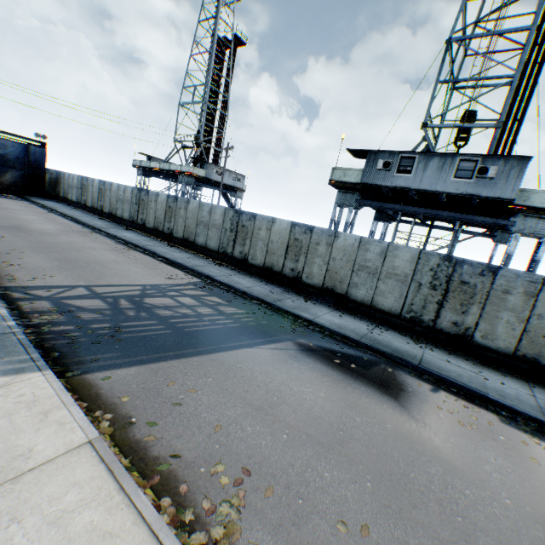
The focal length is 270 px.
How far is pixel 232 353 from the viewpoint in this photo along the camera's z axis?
7098 mm

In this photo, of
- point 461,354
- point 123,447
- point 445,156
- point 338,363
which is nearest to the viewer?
point 123,447

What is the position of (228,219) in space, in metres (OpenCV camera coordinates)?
(-2.67, -3.24, 16.59)

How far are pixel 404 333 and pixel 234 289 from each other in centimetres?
740

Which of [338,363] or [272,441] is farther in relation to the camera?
[338,363]

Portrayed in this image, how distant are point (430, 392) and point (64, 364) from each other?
8668 mm

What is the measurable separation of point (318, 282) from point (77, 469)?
36.8ft

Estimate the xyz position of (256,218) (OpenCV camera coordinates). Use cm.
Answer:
(-89, -305, 1537)

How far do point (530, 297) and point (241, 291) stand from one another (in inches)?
411

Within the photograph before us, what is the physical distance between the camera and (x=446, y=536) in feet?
12.0

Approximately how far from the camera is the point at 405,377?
7836mm

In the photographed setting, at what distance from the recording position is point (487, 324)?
31.7 feet

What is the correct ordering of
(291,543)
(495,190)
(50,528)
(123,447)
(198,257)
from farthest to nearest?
(198,257), (495,190), (123,447), (291,543), (50,528)

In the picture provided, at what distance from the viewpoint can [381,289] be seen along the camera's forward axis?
38.3 feet

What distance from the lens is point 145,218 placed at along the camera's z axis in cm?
2180

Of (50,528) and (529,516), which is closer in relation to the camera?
(50,528)

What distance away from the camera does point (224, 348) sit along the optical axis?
7270mm

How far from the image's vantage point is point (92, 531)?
2764mm

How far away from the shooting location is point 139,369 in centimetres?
571

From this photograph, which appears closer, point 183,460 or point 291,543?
point 291,543

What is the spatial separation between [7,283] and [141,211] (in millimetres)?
14921

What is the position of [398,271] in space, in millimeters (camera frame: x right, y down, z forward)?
(5221, -53, 11250)

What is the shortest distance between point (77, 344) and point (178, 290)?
16.3 ft
